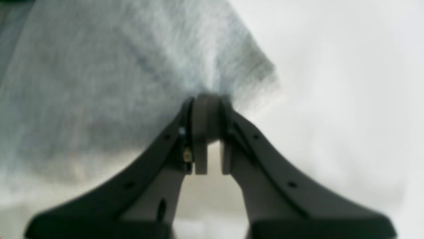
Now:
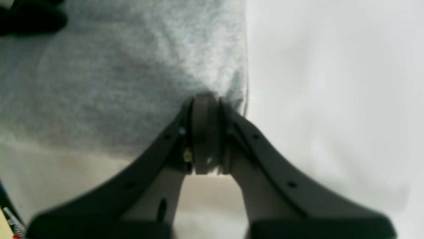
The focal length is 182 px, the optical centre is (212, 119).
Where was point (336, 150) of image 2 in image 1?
hidden
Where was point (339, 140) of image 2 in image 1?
hidden
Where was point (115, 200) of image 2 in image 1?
on the gripper
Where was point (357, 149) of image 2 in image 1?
hidden
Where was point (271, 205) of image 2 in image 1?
on the gripper
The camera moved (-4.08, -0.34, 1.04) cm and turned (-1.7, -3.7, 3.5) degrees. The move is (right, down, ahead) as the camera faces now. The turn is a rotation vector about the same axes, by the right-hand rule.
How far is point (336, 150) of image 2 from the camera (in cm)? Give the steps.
Same point in image 1: hidden, so can't triangulate
Depth ~ 11.5 cm
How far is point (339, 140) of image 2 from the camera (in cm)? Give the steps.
Same point in image 1: hidden, so can't triangulate
Depth ~ 11.5 cm
